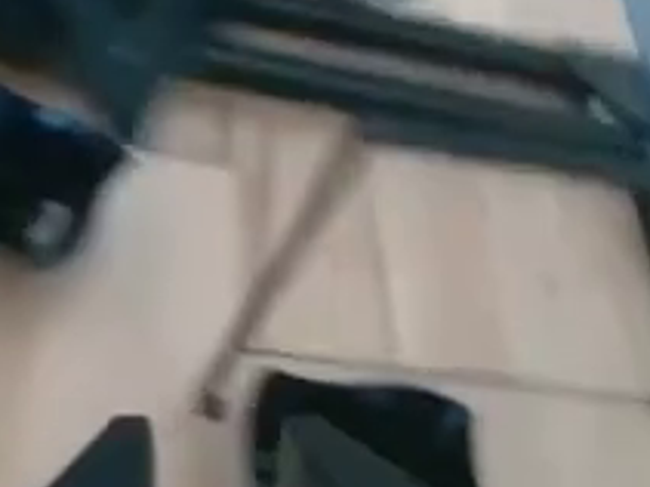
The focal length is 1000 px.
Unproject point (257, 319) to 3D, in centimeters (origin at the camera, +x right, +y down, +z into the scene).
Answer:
(-3.1, 3.4, 45.5)

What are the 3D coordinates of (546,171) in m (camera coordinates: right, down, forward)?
(0.112, -0.037, 0.577)

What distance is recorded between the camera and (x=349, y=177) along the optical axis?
20.62 inches

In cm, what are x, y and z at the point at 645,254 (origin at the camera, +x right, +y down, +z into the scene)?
(15.7, 0.7, 56.3)

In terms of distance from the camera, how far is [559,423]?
1.578 feet

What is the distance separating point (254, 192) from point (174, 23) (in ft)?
0.81

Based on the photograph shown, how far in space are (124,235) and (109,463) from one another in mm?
372

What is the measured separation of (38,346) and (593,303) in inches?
10.70

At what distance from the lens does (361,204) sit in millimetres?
517

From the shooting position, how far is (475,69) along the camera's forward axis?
0.59 m

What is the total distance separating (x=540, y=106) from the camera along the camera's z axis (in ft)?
1.93

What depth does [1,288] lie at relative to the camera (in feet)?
1.35

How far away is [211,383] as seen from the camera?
42.5 centimetres

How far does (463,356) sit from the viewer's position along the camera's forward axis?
482 mm

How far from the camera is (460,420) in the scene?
0.38 m

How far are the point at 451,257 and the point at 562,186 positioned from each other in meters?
0.09

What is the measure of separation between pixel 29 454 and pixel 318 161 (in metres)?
0.22
